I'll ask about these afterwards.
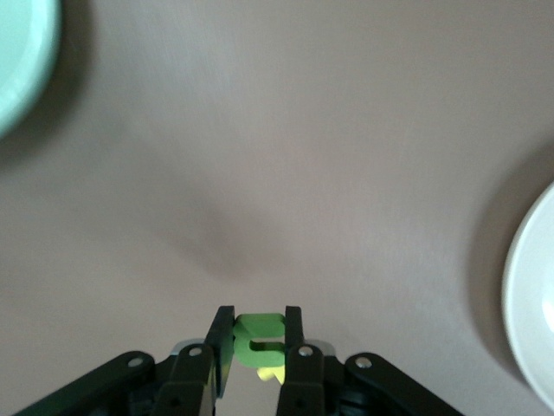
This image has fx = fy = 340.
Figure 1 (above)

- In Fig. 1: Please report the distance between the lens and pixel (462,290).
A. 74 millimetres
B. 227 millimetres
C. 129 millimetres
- B.
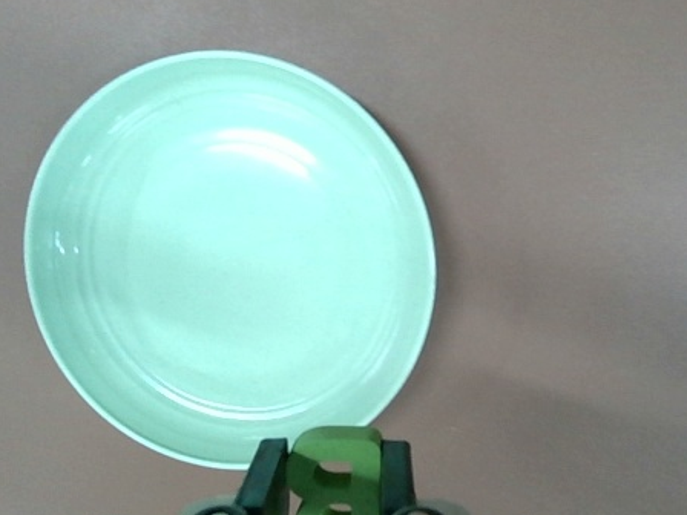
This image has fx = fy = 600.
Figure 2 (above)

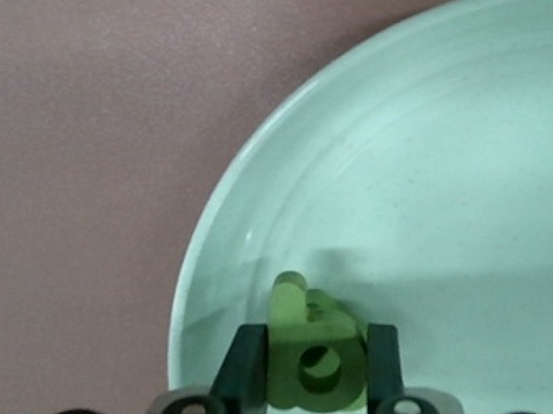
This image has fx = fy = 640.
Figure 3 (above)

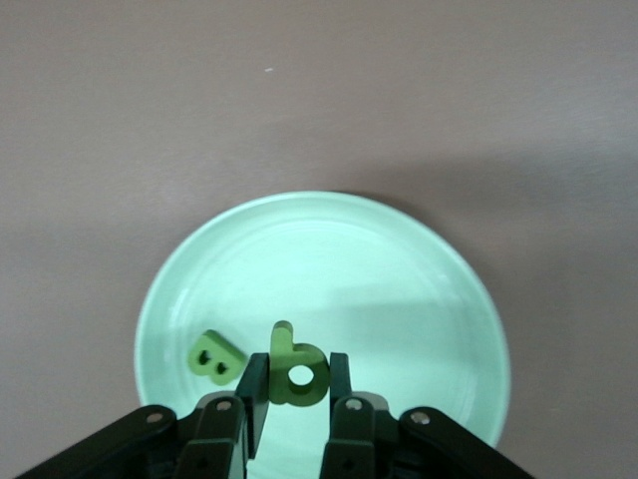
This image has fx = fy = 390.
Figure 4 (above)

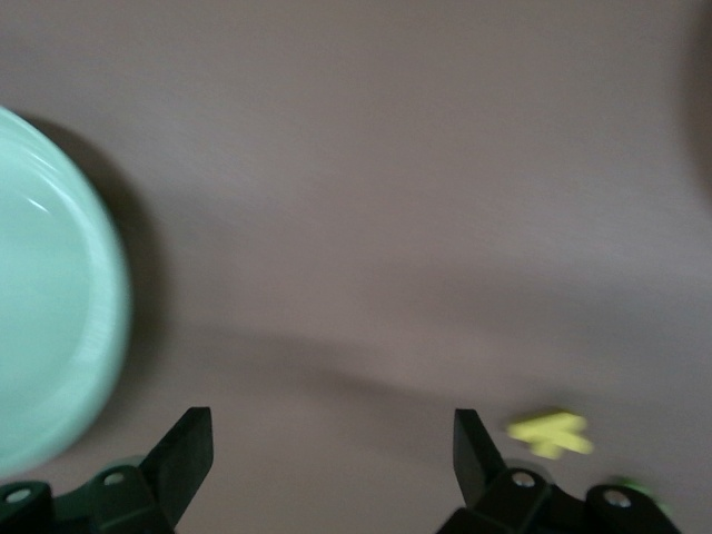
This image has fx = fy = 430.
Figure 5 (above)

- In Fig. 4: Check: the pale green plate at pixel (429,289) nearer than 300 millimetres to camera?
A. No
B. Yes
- B.
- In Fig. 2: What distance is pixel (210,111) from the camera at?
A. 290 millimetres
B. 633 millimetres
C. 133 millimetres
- A.
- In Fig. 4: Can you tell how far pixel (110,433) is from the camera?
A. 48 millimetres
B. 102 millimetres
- B.
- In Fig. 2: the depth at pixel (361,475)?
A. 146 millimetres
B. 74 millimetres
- A.
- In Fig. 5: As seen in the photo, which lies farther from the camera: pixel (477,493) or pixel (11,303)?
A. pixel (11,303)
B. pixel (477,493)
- A.
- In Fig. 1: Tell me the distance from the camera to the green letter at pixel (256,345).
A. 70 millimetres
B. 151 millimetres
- B.
